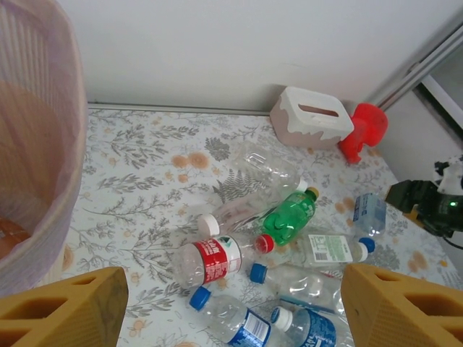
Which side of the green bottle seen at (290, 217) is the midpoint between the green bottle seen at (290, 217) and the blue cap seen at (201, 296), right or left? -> Left
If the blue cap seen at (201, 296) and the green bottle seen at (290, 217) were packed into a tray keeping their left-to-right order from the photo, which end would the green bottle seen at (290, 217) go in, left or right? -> Right
